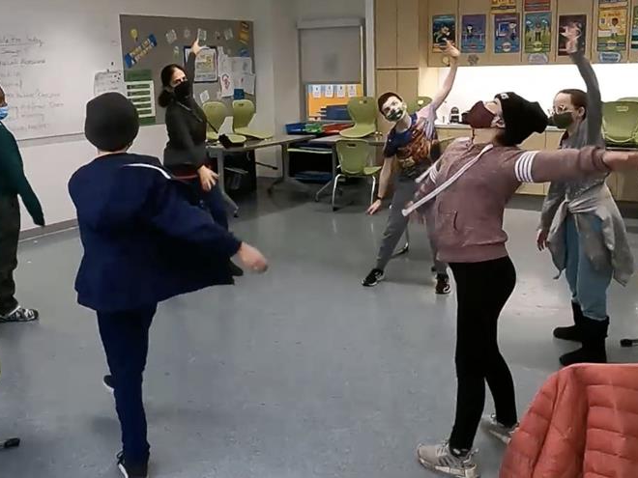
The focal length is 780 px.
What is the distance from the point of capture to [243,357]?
4059 millimetres

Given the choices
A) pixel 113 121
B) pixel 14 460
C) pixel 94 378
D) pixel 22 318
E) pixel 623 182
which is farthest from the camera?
pixel 623 182

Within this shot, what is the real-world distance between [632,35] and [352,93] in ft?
11.0

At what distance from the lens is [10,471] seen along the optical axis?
299cm

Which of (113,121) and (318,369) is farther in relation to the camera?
(318,369)

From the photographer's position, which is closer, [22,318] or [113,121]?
[113,121]

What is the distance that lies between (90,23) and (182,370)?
4696mm

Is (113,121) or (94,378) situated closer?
(113,121)

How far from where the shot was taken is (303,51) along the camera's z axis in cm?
1001

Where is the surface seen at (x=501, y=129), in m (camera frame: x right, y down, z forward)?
(0.60, -0.36, 2.60)

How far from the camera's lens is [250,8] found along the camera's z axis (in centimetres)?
959

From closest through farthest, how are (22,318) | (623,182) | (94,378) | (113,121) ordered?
1. (113,121)
2. (94,378)
3. (22,318)
4. (623,182)

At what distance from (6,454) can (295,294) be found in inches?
93.7

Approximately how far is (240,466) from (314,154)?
256 inches

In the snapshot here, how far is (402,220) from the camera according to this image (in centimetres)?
514

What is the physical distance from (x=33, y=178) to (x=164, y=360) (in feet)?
12.0

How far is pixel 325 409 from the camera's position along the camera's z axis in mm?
3420

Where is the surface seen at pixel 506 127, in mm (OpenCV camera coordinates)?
(617, -367, 2586)

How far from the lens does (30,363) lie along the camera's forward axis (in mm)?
4051

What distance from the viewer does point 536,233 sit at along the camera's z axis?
6.73 m

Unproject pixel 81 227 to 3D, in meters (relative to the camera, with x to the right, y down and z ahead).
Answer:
(-0.78, -0.04, 2.58)

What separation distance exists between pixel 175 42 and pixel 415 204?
20.7 ft

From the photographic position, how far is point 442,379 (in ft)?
12.1
